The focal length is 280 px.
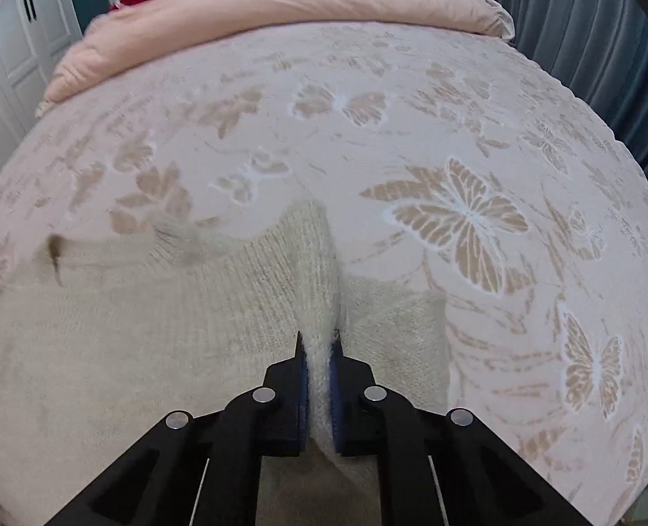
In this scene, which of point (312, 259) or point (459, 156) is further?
point (459, 156)

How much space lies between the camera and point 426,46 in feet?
1.594

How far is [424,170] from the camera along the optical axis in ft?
0.749

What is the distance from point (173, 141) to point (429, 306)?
30.0 cm

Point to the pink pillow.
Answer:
[270,0]

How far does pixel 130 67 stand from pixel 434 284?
89.8cm

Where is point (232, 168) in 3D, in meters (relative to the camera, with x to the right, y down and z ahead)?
(-0.080, -0.084, 0.229)

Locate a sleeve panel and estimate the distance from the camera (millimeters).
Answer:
(401, 329), 146 millimeters

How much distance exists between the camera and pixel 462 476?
4.6 cm

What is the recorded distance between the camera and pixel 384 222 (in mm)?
197

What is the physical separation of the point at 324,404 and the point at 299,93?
0.340 metres

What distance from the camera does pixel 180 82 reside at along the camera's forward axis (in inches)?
14.41

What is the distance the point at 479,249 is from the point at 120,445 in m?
0.274

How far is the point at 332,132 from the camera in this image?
256mm

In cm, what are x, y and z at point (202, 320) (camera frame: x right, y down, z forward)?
(-6.9, 3.3, 14.7)

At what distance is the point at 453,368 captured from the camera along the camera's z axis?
0.142m

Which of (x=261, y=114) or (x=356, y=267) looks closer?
(x=356, y=267)

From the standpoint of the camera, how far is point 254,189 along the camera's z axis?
215 mm

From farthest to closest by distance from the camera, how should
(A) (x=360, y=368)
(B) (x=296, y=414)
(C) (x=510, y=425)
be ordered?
(C) (x=510, y=425) > (A) (x=360, y=368) > (B) (x=296, y=414)
